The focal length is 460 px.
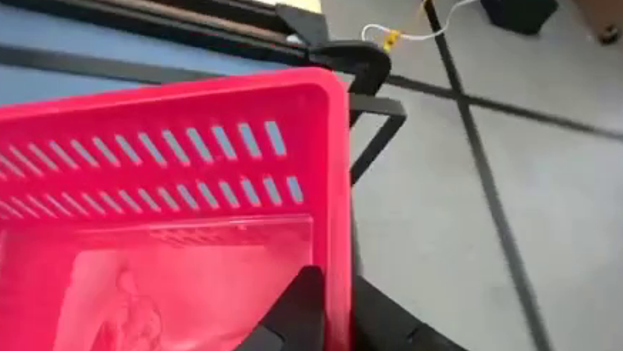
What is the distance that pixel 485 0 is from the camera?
2593mm

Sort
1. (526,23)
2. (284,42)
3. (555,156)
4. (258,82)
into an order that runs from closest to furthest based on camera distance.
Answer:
(258,82), (284,42), (555,156), (526,23)

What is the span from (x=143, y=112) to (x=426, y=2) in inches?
100.56

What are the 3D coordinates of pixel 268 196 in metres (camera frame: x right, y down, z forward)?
(-0.015, 0.007, 0.161)

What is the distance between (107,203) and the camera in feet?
0.549

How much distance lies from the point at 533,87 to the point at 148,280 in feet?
8.272

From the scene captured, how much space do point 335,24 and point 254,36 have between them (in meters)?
1.649

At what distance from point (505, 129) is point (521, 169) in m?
0.214

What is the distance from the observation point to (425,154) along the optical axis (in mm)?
1766

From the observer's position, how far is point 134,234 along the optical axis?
0.177 m

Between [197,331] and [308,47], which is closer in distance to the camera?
[197,331]

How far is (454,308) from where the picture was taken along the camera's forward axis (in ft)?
4.614

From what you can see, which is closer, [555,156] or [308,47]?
[308,47]

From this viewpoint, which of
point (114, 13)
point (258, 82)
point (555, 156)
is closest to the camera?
point (258, 82)

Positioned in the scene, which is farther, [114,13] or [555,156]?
[555,156]

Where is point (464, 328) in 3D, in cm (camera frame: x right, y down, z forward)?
(45.1, 45.7, 137.8)

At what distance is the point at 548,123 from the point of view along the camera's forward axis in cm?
222.3

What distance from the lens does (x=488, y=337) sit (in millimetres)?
1391

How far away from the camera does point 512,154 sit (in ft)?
6.470

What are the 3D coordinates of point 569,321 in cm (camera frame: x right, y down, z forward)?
(85.0, 48.5, 155.2)

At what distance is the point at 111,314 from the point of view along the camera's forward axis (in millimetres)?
164

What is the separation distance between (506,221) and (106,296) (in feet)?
5.730

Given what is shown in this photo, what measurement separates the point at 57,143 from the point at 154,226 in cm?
5.2
